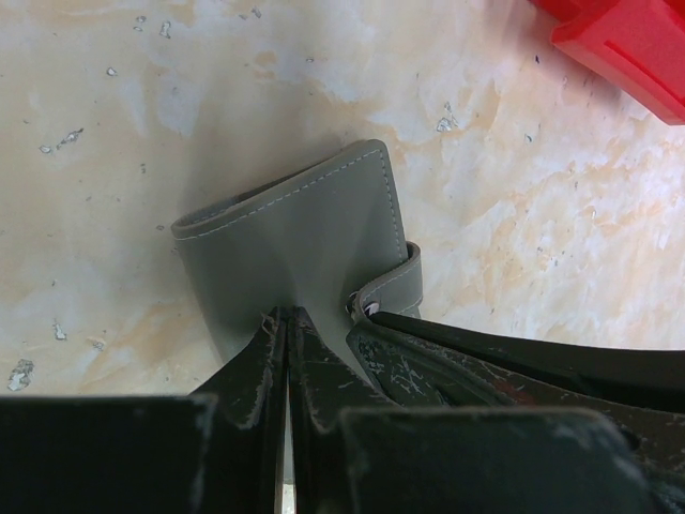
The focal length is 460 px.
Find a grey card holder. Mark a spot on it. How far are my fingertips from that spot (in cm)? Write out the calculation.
Where the fingertips would meet: at (285, 317), depth ~ 14.9 cm
Grey card holder: at (299, 243), depth ~ 14.3 cm
Forward = object depth - fingertip depth = 14.3 - 14.9 = -0.6 cm
Right of the fingertips ~ 0.4 cm
Down from the fingertips ~ -2.3 cm
Straight-line distance = sqrt(forward**2 + right**2 + down**2) = sqrt((-0.6)**2 + 0.4**2 + (-2.3)**2) = 2.4 cm
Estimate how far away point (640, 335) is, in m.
0.34
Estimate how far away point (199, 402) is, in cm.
3.4
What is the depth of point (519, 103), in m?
0.21
